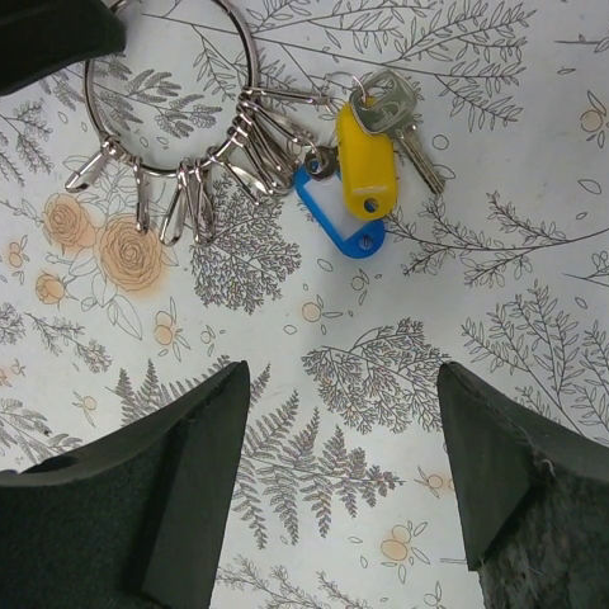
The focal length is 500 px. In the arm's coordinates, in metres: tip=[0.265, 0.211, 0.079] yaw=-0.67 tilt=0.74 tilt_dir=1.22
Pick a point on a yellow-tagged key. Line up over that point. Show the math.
Yellow-tagged key: at (366, 155)
Where the gripper would land: (392, 325)
Offset right in the image ≈ -0.010 m
Offset up in the image ≈ 0.071 m
Image right, in the arm's axes = (cos(yaw), sin(yaw)) = (cos(-0.67), sin(-0.67)) = (0.784, -0.621)
Image up, in the arm's axes = (-sin(yaw), cos(yaw)) = (0.621, 0.784)
Move = offset right × image right + offset up × image up = -0.010 × (0.784, -0.621) + 0.071 × (0.621, 0.784) = (0.036, 0.062) m
Target = tip + move = (0.265, 0.211) + (0.036, 0.062) = (0.301, 0.273) m
Distance to move = √(0.036² + 0.062²) = 0.072 m
Lined up to begin with (within 0.02 m)? 0.072 ≥ 0.02, so no
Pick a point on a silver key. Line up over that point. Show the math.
Silver key: at (386, 113)
Where the gripper would land: (392, 325)
Offset right in the image ≈ -0.003 m
Offset up in the image ≈ 0.087 m
Image right, in the arm's axes = (cos(yaw), sin(yaw)) = (cos(-0.67), sin(-0.67)) = (0.784, -0.621)
Image up, in the arm's axes = (-sin(yaw), cos(yaw)) = (0.621, 0.784)
Move = offset right × image right + offset up × image up = -0.003 × (0.784, -0.621) + 0.087 × (0.621, 0.784) = (0.052, 0.070) m
Target = tip + move = (0.265, 0.211) + (0.052, 0.070) = (0.317, 0.281) m
Distance to move = √(0.052² + 0.070²) = 0.087 m
Lined up to begin with (within 0.02 m)? 0.087 ≥ 0.02, so no
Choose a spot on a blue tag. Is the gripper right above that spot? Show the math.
Blue tag: at (358, 237)
Where the gripper would land: (392, 325)
Offset right in the image ≈ -0.015 m
Offset up in the image ≈ 0.038 m
Image right, in the arm's axes = (cos(yaw), sin(yaw)) = (cos(-0.67), sin(-0.67)) = (0.784, -0.621)
Image up, in the arm's axes = (-sin(yaw), cos(yaw)) = (0.621, 0.784)
Move = offset right × image right + offset up × image up = -0.015 × (0.784, -0.621) + 0.038 × (0.621, 0.784) = (0.012, 0.039) m
Target = tip + move = (0.265, 0.211) + (0.012, 0.039) = (0.277, 0.250) m
Distance to move = √(0.012² + 0.039²) = 0.041 m
Lined up (within 0.02 m)? 0.041 ≥ 0.02, so no
